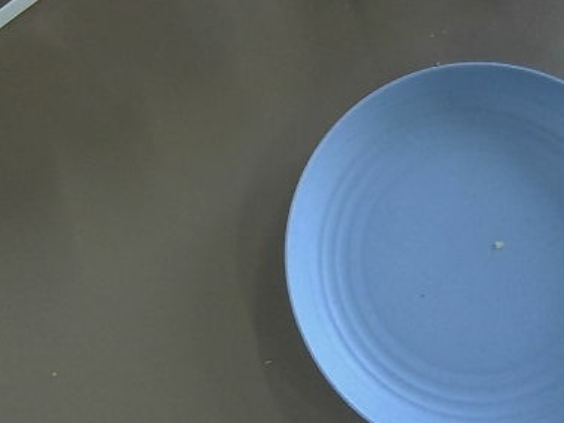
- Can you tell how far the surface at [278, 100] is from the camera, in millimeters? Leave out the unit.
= 433
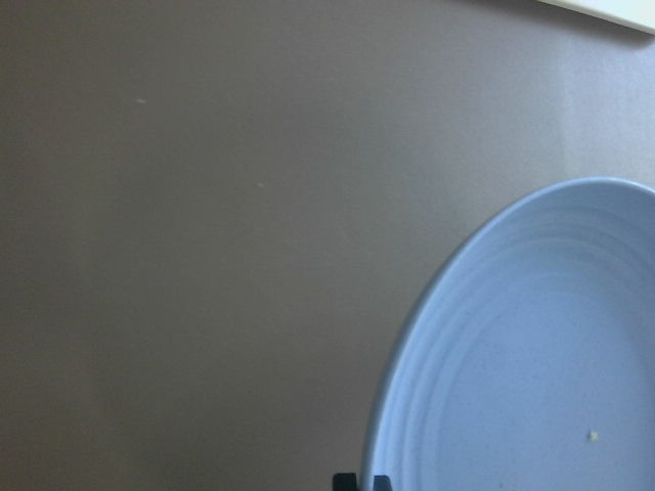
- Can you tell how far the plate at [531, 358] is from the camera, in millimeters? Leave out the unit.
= 207
